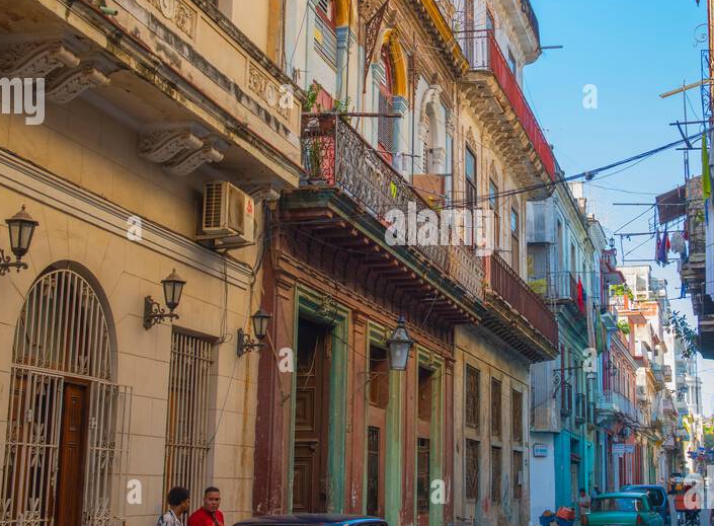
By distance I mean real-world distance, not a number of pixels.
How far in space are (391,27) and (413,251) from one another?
14.7 feet

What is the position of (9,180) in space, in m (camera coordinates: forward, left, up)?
(9.87, 3.06, 0.72)

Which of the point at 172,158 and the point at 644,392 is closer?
the point at 172,158

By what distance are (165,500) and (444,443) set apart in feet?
37.7

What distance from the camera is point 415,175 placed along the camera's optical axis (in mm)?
21075

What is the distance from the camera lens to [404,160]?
827 inches

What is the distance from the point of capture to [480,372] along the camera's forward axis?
1050 inches

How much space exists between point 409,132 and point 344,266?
15.5 feet

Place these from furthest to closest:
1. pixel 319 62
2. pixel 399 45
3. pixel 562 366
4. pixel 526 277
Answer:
pixel 562 366 > pixel 526 277 > pixel 399 45 > pixel 319 62

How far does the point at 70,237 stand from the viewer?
35.3ft

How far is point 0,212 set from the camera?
9733mm

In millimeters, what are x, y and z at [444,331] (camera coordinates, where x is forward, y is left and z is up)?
(23562, -1907, -1506)

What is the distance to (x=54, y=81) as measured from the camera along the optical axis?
1022 centimetres

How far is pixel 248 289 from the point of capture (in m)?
14.6

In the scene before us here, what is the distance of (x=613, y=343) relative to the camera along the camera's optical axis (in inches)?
2180

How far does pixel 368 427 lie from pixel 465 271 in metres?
5.37

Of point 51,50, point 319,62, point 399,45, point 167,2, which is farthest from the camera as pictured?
point 399,45

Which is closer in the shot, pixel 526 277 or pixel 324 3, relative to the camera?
pixel 324 3

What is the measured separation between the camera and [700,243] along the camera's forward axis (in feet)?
90.1

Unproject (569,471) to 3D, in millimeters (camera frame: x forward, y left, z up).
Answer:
(39359, -7835, -7694)

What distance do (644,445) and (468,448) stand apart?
47903mm

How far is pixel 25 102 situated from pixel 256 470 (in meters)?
6.27

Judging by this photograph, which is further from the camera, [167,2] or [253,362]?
[253,362]
